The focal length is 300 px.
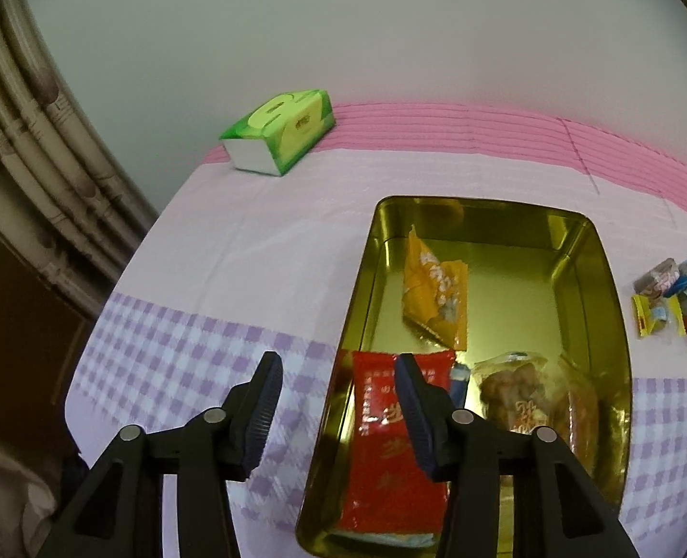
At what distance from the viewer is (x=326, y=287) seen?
238 millimetres

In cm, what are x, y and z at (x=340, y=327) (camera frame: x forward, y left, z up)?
(21.6, 0.2, -3.6)

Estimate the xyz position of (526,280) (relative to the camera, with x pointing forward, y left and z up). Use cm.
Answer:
(20.3, -14.6, -0.1)

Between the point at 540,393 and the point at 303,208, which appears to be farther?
the point at 303,208

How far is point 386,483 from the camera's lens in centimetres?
12.7

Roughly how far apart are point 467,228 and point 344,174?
0.16 metres

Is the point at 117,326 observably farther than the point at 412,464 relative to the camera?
Yes

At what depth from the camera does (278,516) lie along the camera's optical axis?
143 mm

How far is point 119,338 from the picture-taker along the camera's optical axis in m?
0.26

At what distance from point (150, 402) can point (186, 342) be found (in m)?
0.07

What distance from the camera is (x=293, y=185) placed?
330 mm

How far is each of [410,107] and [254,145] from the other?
24.5 centimetres

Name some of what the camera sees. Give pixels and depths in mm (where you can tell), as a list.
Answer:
- gold tin (617, 293)
- curtain (24, 149)
- orange packet (436, 293): 178 mm
- red packet (383, 441): 140 mm
- green tissue pack (283, 130): 316 mm

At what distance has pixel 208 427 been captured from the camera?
0.223 ft

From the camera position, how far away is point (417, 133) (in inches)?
13.59

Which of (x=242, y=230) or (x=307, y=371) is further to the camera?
(x=242, y=230)

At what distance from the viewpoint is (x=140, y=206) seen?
80.0cm

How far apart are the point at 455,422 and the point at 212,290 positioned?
248mm
